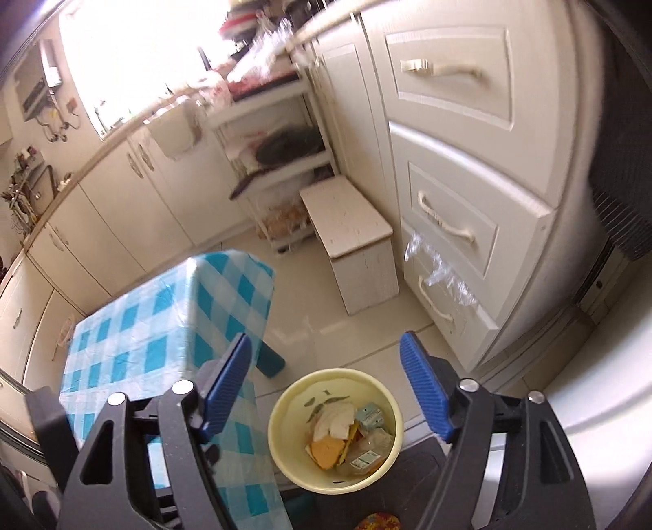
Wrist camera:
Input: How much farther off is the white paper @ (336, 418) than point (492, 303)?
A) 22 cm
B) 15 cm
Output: B) 15 cm
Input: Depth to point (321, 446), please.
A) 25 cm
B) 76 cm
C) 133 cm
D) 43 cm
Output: D) 43 cm
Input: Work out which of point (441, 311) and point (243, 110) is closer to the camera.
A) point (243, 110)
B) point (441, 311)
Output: B) point (441, 311)
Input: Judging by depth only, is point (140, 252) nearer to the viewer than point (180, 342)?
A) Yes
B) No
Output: B) No
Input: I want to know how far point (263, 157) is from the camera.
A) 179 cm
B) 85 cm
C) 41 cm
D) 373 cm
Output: B) 85 cm
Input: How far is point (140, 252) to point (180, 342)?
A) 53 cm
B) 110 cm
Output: B) 110 cm
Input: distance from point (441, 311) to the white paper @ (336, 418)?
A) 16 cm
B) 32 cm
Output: B) 32 cm
